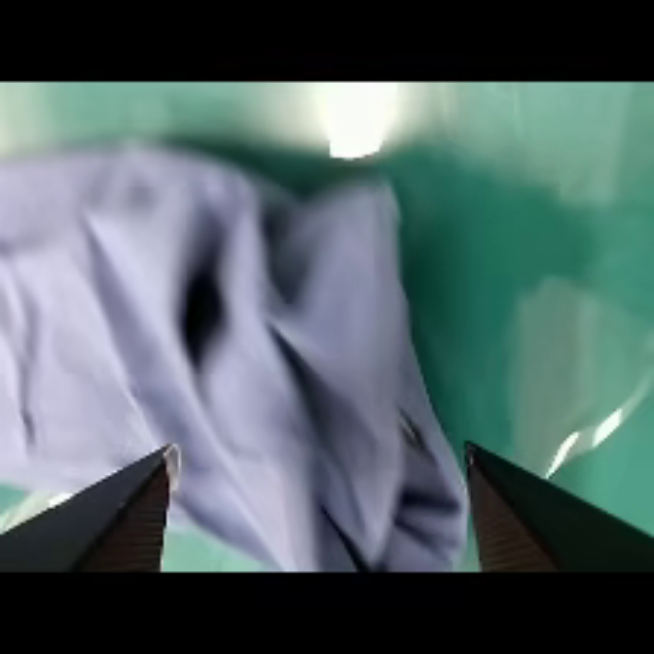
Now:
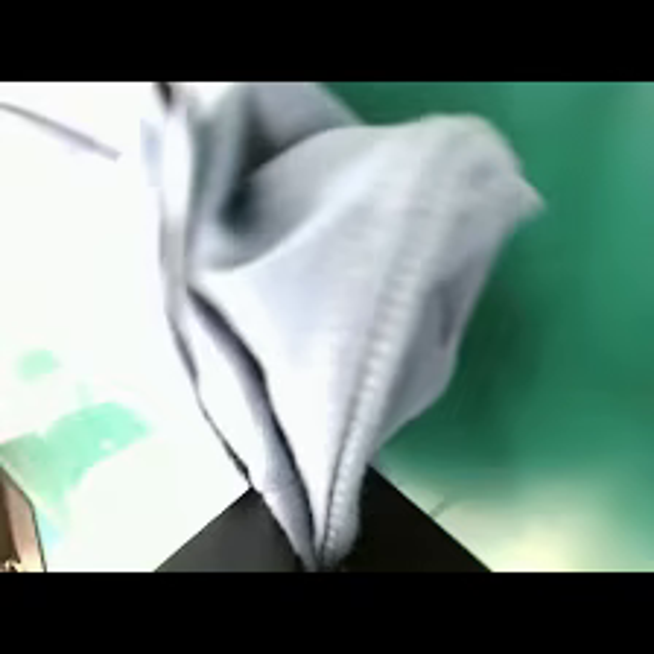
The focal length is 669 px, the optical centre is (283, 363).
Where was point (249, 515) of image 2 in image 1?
on the gripper
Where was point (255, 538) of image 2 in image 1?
on the gripper
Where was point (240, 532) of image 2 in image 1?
on the gripper
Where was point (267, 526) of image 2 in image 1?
on the gripper
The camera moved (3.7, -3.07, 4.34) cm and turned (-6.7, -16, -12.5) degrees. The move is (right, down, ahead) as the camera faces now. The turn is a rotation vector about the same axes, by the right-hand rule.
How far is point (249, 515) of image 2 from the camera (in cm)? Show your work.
Same point in image 1: it moves with the camera, so can't triangulate
Depth ≈ 12.3 cm
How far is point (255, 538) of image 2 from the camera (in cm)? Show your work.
Same point in image 1: it moves with the camera, so can't triangulate
Depth ≈ 11.5 cm
